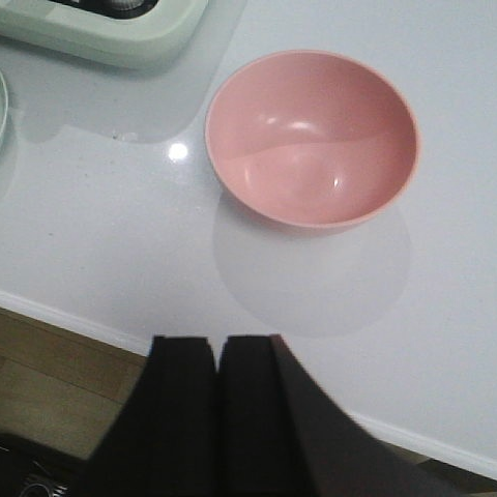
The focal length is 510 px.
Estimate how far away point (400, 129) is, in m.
0.338
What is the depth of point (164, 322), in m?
0.334
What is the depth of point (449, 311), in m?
0.338
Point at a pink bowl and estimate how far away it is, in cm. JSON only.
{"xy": [313, 139], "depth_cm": 38.1}
